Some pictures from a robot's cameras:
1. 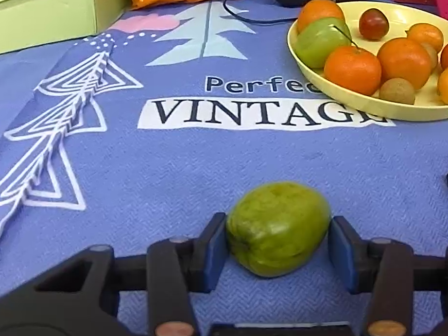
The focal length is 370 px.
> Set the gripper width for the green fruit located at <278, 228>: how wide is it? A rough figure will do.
4 cm or so.
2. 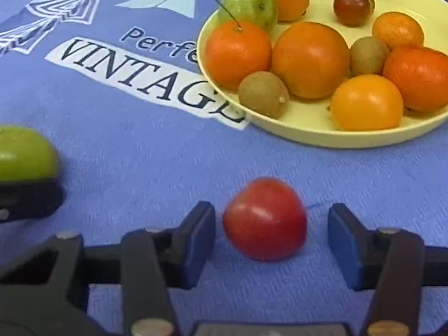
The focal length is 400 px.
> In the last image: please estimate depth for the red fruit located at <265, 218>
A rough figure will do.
Roughly 14 cm from the viewpoint.
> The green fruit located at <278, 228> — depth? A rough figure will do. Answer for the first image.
The green fruit located at <278, 228> sits about 13 cm away.
